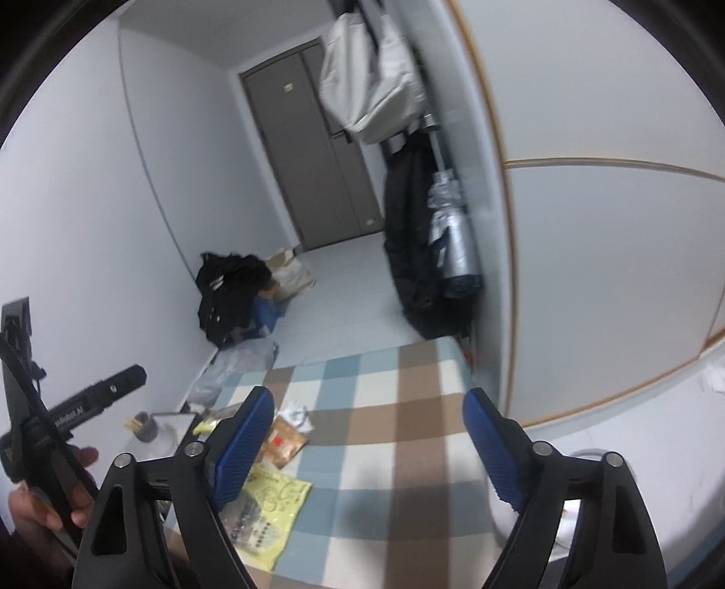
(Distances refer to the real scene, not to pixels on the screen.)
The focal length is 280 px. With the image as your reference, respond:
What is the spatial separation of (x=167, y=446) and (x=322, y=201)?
229.0cm

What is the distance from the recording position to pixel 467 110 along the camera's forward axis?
0.820 feet

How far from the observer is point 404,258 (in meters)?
0.543

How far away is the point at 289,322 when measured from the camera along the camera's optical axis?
1.551 m

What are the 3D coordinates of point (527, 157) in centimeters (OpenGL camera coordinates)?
(18.7, 18.6, -25.4)

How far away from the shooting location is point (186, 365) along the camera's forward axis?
113.0cm

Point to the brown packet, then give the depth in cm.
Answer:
[283, 442], 34.3 cm

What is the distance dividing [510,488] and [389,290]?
1.484 meters

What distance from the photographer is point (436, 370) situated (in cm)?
38.7

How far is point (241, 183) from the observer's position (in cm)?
186.3

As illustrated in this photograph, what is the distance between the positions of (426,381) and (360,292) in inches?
49.60

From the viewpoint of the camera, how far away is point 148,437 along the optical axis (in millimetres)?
674

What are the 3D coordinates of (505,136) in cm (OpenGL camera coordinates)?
(15.6, 20.5, -24.5)

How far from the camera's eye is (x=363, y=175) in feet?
7.368

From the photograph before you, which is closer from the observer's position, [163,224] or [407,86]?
[407,86]

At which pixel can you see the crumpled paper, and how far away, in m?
(297, 415), 0.366 m

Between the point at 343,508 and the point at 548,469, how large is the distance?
274mm

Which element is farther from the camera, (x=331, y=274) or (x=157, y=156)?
(x=331, y=274)

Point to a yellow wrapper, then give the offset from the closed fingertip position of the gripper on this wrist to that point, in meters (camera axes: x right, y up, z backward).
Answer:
(277, 494), offset (-0.116, -0.186, -0.150)

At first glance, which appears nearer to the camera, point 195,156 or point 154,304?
point 154,304
